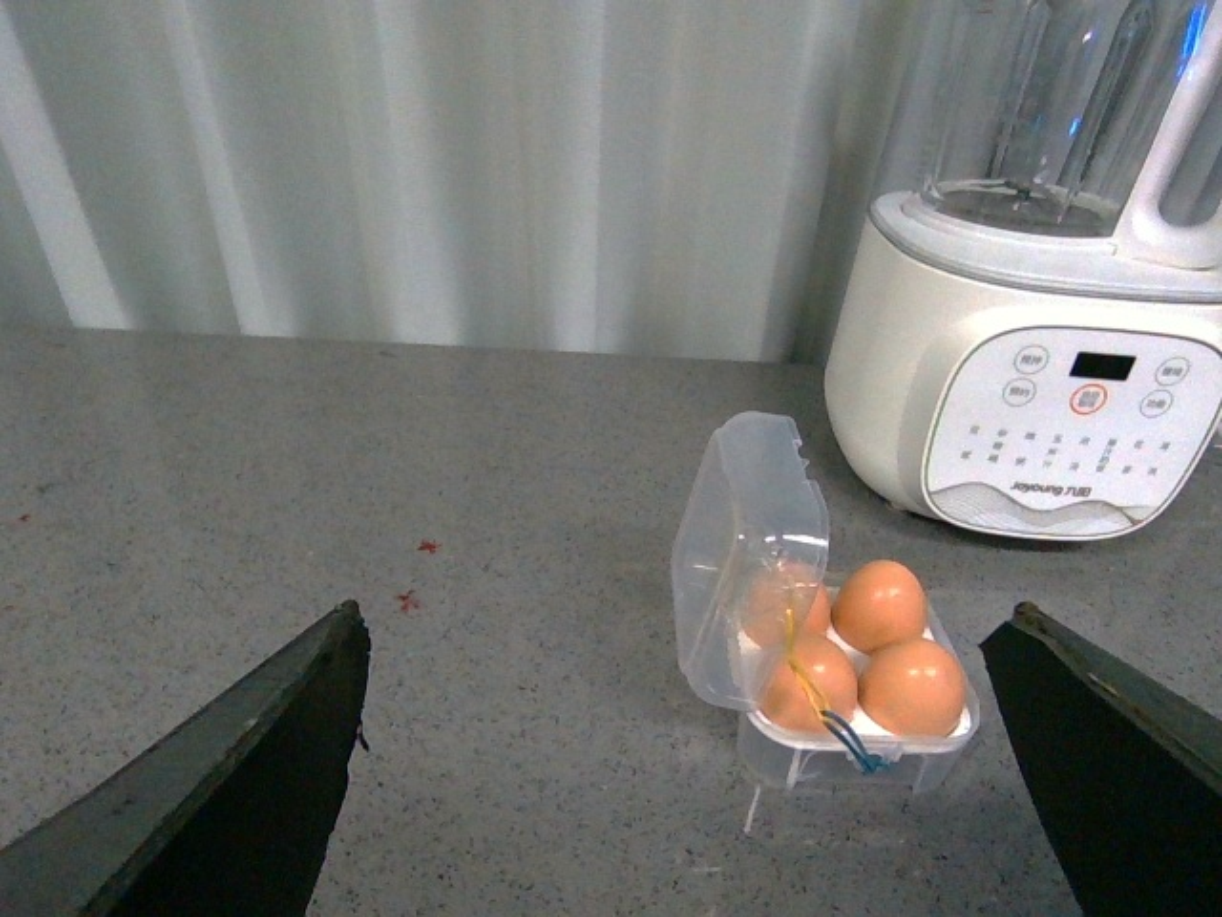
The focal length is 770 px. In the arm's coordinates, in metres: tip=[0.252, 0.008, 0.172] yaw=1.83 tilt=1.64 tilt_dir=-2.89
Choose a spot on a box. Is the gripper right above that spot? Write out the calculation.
Box: at (757, 516)
Spot straight below the gripper: below the image
Gap right in the image ~ 0.044 m
Gap up in the image ~ 0.146 m
Image right, in the arm's axes = (cos(yaw), sin(yaw)) = (cos(1.83), sin(1.83)) = (-0.256, 0.967)
Image up, in the arm's axes = (-sin(yaw), cos(yaw)) = (-0.967, -0.256)
Move = gap right * image right + gap up * image up = 0.044 * (-0.256, 0.967) + 0.146 * (-0.967, -0.256) = (-0.152, 0.005) m
Goal = tip + move = (0.252, 0.008) + (-0.152, 0.005) = (0.100, 0.013) m
Length of the move = sqrt((-0.152)**2 + 0.005**2) = 0.152 m
Lined up (within 0.02 m)? 0.152 >= 0.02, so no
